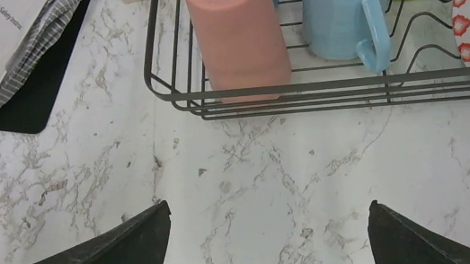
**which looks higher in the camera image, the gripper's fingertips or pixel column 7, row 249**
the gripper's fingertips

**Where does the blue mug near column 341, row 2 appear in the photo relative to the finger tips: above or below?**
above

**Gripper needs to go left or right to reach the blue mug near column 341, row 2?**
right

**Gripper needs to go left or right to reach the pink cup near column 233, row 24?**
left

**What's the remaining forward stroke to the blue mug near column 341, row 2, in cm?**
20.8

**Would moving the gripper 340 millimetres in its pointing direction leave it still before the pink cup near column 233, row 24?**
nope

